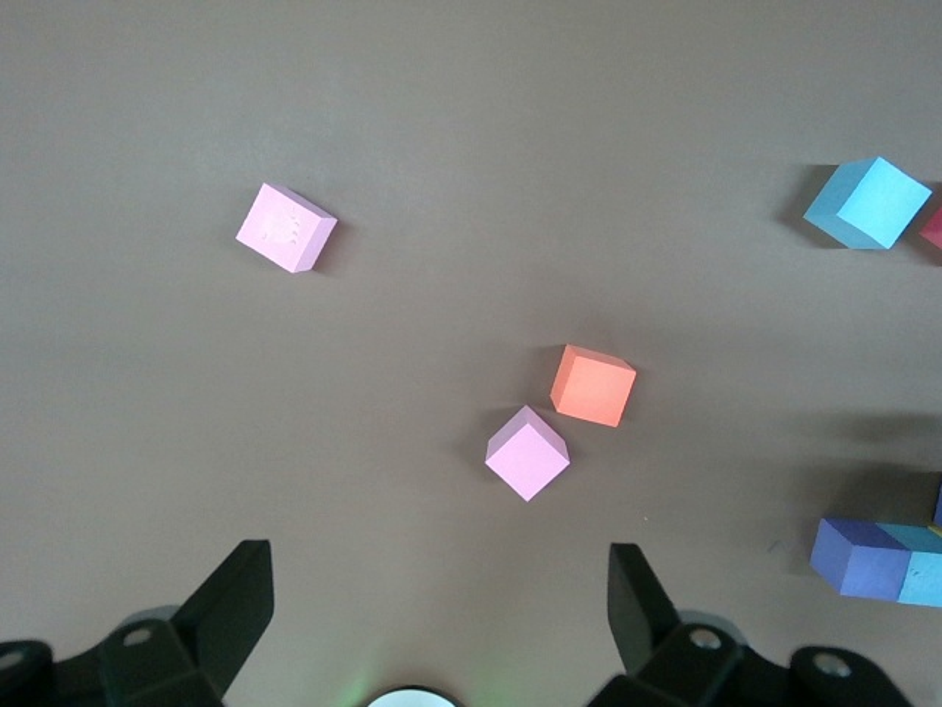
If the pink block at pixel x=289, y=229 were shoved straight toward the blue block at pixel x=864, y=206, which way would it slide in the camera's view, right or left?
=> right
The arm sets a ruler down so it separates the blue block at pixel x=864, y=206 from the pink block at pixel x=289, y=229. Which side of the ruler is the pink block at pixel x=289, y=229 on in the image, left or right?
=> left
